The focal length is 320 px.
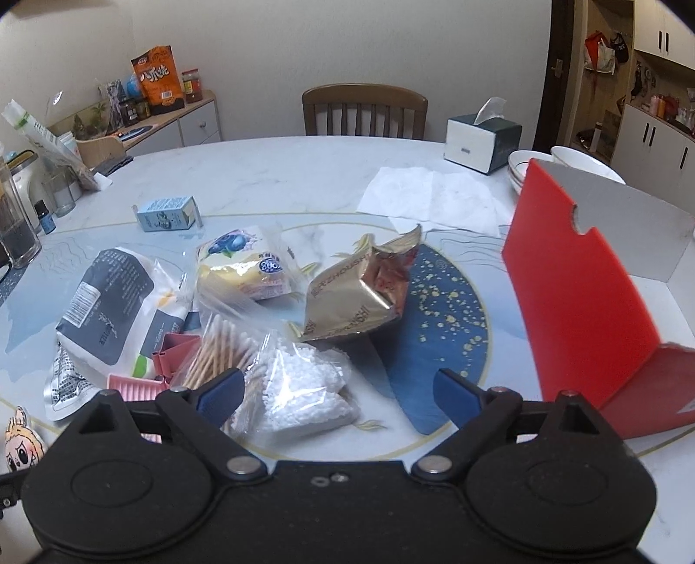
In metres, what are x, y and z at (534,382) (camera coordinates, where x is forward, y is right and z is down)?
(0.197, 0.140, 0.061)

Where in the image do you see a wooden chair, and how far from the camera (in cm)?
[361, 104], 103.2 cm

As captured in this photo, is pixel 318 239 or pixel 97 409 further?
pixel 318 239

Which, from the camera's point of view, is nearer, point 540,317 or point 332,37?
point 540,317

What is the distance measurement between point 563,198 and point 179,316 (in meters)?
0.30

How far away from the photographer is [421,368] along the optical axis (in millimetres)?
211

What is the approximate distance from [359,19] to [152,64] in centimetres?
73.0

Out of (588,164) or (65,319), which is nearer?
(65,319)

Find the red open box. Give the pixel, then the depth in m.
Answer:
(578, 304), 0.159 m

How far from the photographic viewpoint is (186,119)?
867mm

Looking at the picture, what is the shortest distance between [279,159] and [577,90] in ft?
9.73

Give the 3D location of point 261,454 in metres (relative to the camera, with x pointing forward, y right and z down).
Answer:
(0.169, -0.046, 0.092)

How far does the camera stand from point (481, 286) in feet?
0.88

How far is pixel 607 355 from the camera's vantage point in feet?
0.40

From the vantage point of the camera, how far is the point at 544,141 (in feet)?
7.66

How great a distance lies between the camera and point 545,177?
20.2 centimetres

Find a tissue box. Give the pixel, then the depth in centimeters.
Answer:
(482, 141), 41.7 centimeters

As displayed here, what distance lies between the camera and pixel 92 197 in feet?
1.52

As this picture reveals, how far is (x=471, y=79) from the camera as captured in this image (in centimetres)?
92.4

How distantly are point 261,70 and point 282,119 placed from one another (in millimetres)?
225
